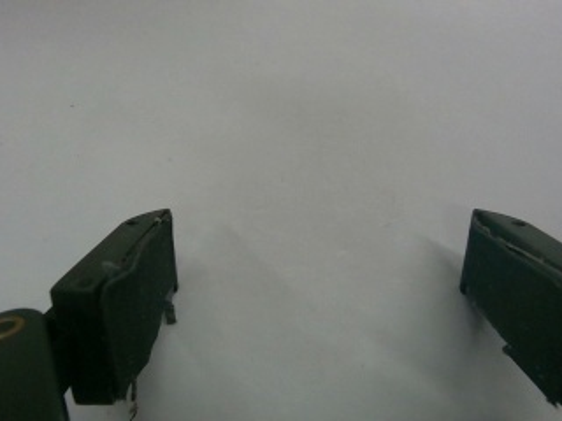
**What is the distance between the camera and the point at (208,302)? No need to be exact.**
about 11 centimeters

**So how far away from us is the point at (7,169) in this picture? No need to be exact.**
about 13 centimeters

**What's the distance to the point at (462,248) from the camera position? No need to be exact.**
about 11 centimeters

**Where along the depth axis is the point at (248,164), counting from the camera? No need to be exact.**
about 13 centimeters

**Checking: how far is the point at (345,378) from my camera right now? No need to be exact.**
about 10 centimeters

